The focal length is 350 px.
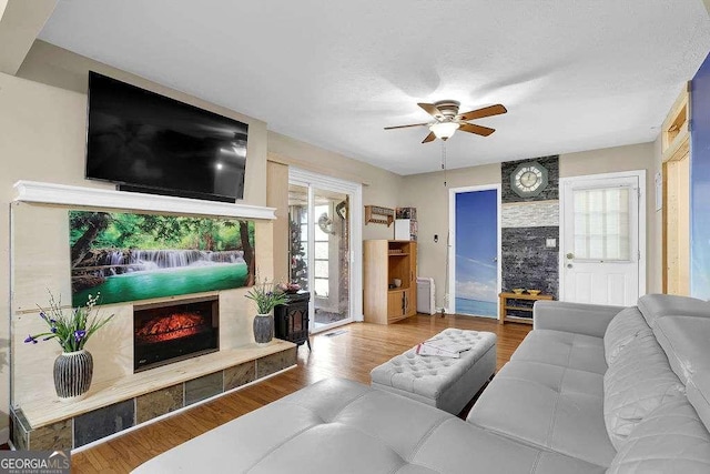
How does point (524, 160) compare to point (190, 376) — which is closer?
point (190, 376)

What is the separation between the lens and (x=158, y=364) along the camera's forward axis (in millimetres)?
2760

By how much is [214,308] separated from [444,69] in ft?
9.07

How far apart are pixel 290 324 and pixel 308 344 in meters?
0.39

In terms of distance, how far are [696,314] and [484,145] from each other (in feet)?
10.7

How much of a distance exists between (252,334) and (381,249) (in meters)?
2.54

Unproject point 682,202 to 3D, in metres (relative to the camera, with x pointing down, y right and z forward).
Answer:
(-0.34, 3.21, 3.41)

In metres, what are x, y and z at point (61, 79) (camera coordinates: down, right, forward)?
(-1.06, -1.97, 2.35)

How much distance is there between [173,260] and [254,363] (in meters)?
1.11

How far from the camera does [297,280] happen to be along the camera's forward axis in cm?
450

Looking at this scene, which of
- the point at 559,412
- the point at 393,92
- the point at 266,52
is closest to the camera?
the point at 559,412

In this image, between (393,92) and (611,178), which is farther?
(611,178)

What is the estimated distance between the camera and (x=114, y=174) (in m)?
2.51

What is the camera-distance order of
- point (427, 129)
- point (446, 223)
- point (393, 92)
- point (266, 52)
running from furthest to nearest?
point (446, 223) > point (427, 129) > point (393, 92) > point (266, 52)

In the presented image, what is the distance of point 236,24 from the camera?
2074 millimetres

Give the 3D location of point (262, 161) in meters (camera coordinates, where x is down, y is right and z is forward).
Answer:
(-0.79, -0.98, 3.67)

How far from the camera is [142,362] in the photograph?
8.82 feet

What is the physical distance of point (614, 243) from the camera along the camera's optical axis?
4.68m

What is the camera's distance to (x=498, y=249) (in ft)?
18.2

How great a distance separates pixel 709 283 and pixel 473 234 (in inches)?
141

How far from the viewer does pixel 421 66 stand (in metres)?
2.52

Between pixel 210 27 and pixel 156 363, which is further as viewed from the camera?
pixel 156 363

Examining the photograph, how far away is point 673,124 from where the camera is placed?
3.42 metres
